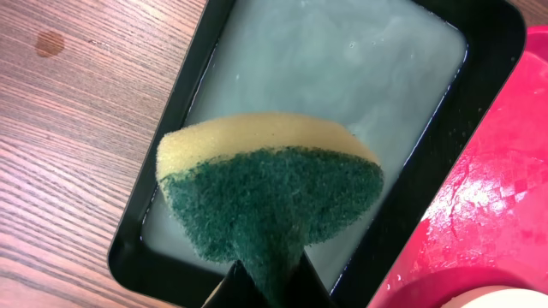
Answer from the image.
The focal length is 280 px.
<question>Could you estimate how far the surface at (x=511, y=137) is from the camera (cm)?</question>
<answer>22.8 centimetres</answer>
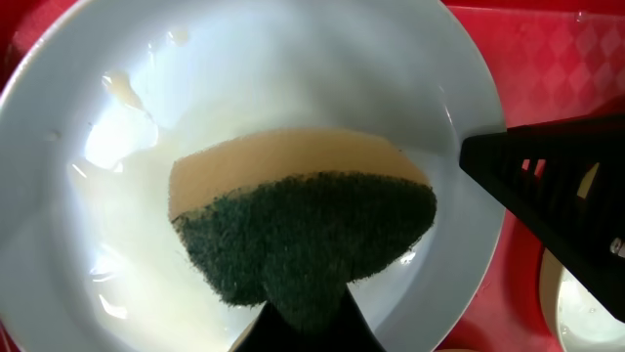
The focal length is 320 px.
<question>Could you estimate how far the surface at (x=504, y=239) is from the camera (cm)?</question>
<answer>17.6 centimetres</answer>
